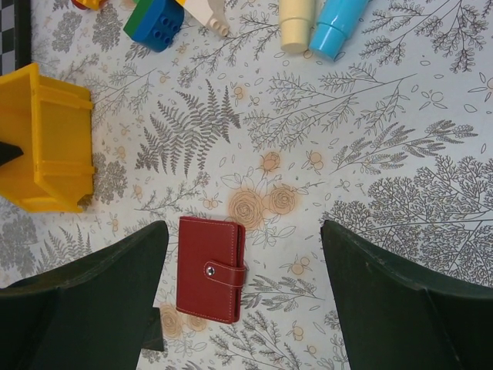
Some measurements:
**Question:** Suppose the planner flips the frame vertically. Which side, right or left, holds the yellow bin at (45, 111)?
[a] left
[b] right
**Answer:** [a] left

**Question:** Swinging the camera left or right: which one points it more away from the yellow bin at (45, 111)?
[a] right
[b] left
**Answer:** [a] right

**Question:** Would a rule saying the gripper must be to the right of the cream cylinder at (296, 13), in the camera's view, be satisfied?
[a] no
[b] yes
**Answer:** [a] no

